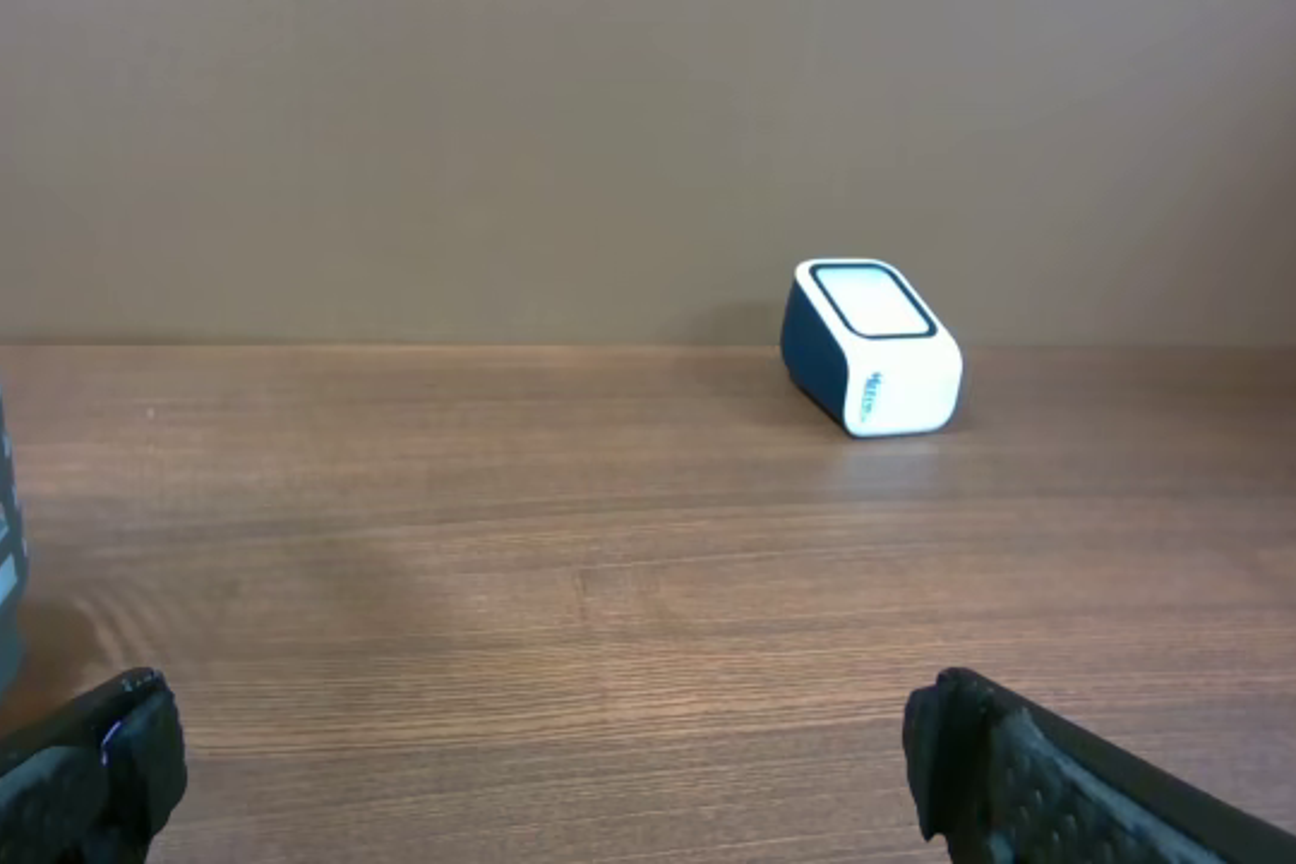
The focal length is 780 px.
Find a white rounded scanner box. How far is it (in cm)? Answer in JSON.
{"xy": [872, 351], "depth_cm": 50.6}
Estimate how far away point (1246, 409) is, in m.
0.602
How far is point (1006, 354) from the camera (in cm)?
67.0
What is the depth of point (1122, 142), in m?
0.611
